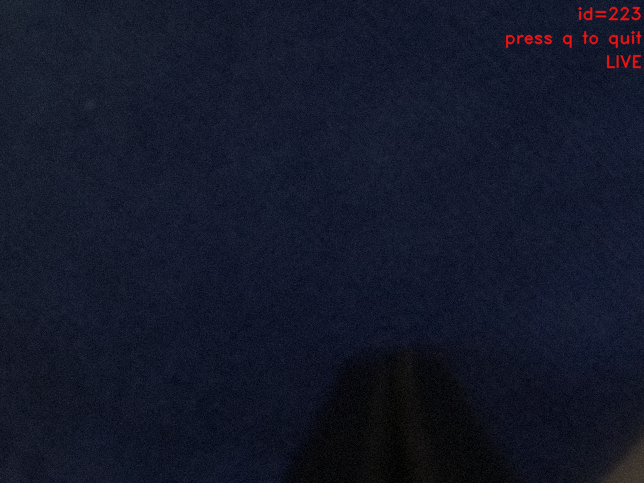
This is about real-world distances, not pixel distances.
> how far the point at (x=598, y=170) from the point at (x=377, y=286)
about 3.3 centimetres
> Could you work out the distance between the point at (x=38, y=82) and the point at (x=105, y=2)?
about 1.4 centimetres
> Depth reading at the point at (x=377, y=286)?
about 12.0 centimetres
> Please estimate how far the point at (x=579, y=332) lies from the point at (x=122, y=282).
about 5.9 centimetres
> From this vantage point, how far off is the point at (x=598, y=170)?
about 12.1 centimetres
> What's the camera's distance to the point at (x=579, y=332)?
about 11.9 centimetres
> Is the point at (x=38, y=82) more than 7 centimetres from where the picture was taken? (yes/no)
yes
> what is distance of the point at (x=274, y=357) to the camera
about 12.0 centimetres
